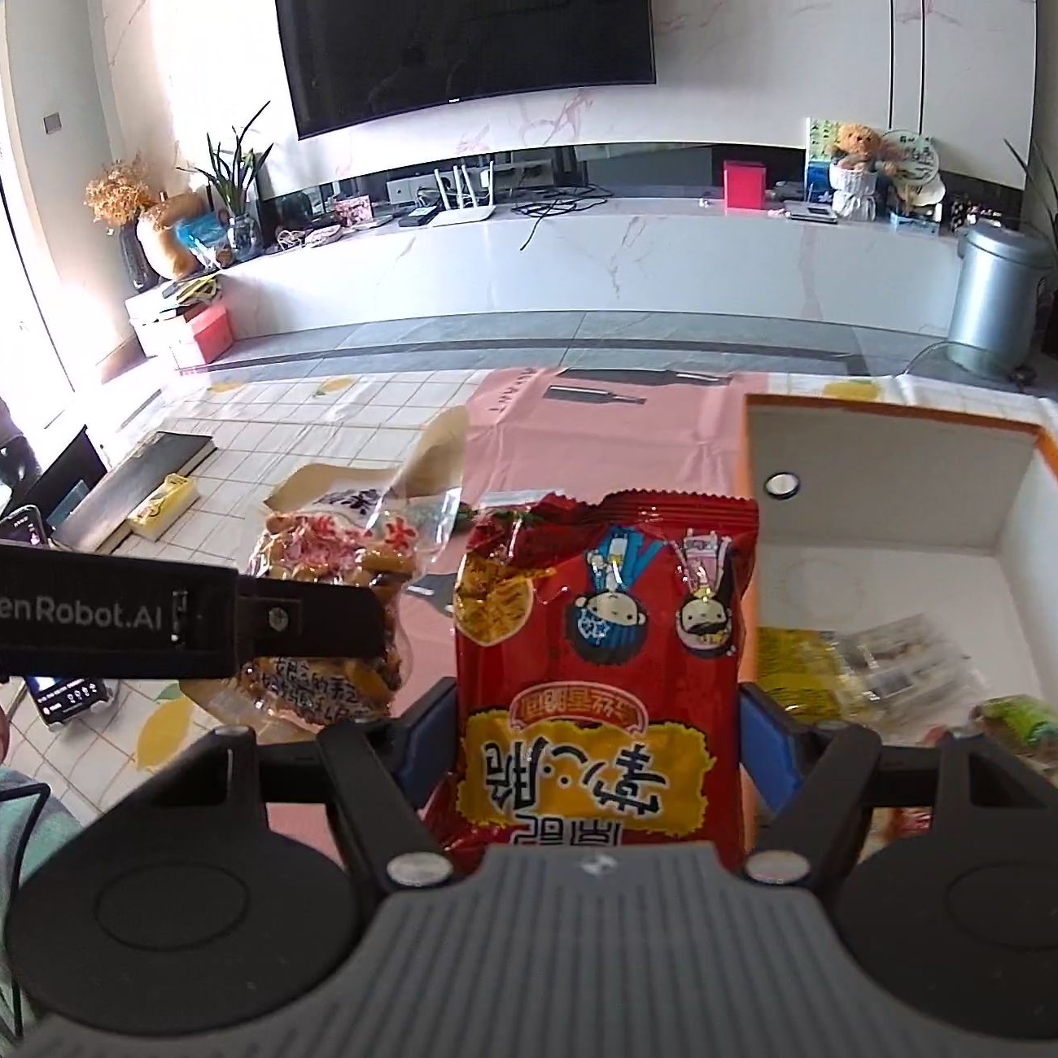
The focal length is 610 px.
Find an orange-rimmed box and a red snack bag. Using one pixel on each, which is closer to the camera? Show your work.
Orange-rimmed box: pixel (959, 519), depth: about 38.4 cm
Red snack bag: pixel (598, 622), depth: about 13.3 cm
Depths: 13.3 < 38.4
Answer: red snack bag
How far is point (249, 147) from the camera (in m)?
1.597
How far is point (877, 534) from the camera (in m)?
0.407
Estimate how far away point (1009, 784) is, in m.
0.066
